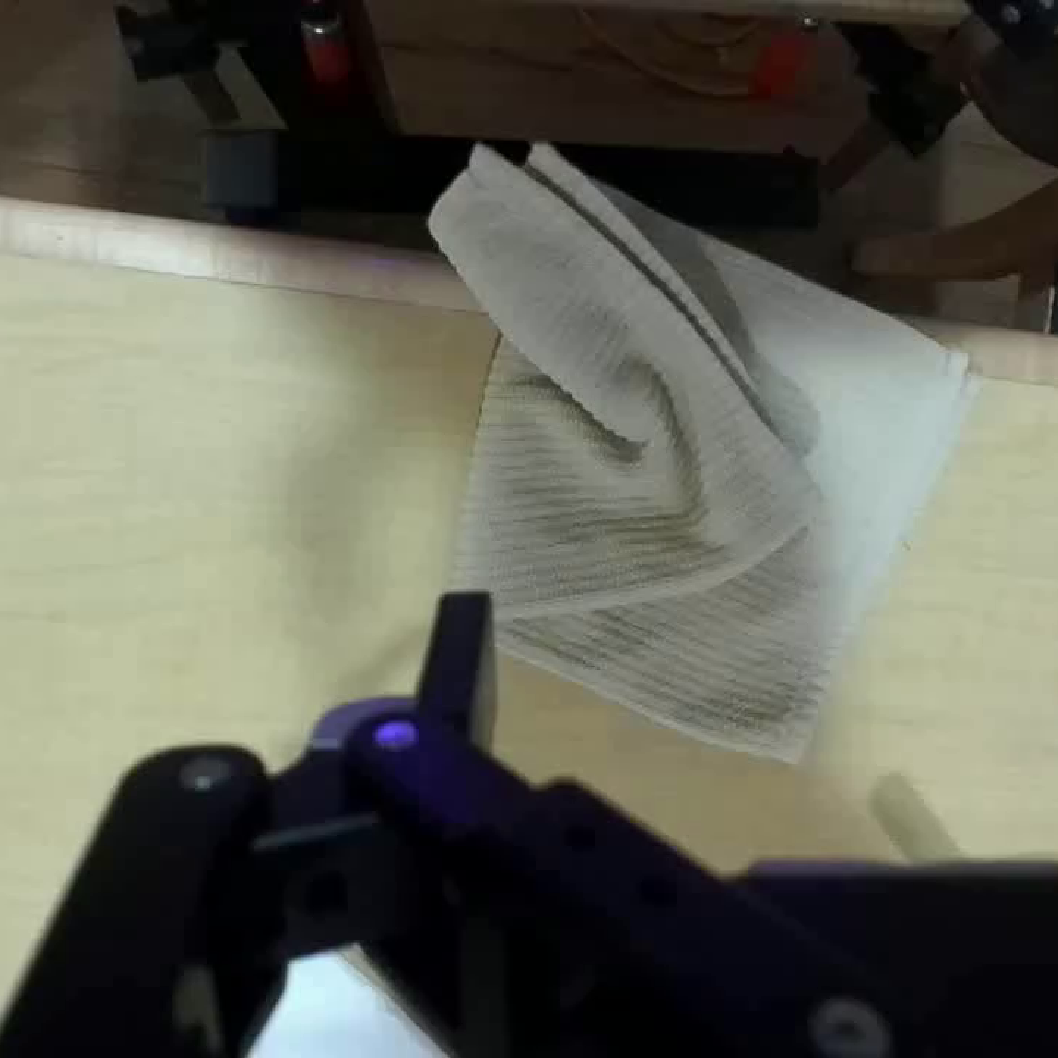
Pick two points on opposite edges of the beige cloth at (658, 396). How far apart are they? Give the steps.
Actual span ≈ 20.9 cm
Opposite edges: (530, 660), (731, 248)
Span in pixels = sqrt((731 - 530)^2 + (660 - 248)^2) = 458 px
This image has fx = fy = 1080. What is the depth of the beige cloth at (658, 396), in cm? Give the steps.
Depth = focal length * actual span / span in pixels = 1080 * 20.9 / 458 = 49.3 cm
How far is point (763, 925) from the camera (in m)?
0.079
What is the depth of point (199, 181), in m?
1.208
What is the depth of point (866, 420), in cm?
49.6
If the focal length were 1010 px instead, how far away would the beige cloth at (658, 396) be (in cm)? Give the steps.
Depth = focal length * actual span / span in pixels = 1010 * 20.9 / 458 = 46.1 cm
